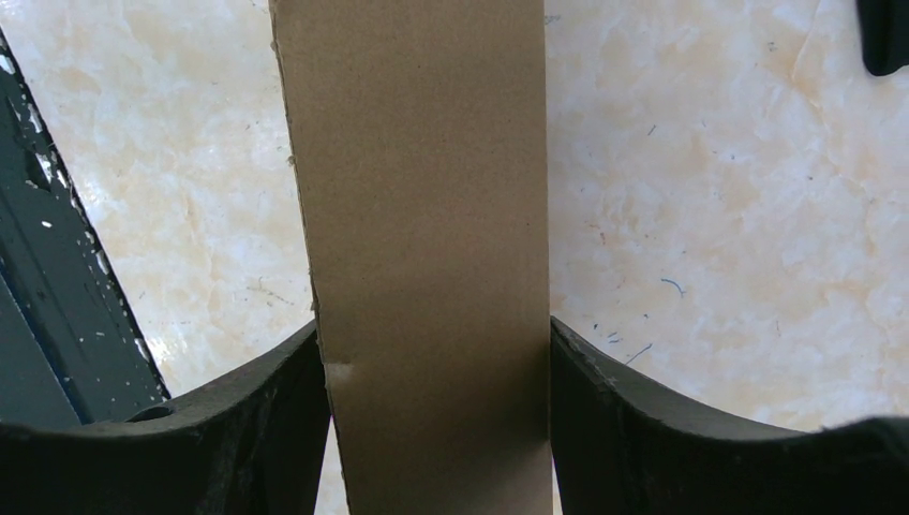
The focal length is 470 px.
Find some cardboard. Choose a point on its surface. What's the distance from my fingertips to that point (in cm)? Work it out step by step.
Where the fingertips would meet: pixel (442, 324), depth ≈ 14.9 cm
Cardboard: pixel (415, 75), depth ≈ 9.0 cm
Ahead = object depth − fingertip depth = 9.0 − 14.9 = -5.9 cm
Right of the fingertips ≈ -0.4 cm
Down from the fingertips ≈ -5.6 cm
Total distance = √(ahead² + right² + down²) = √((-5.9)² + (-0.4)² + (-5.6)²) = 8.1 cm
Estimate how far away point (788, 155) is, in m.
0.292
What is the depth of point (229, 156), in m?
0.286
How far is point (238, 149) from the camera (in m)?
0.285
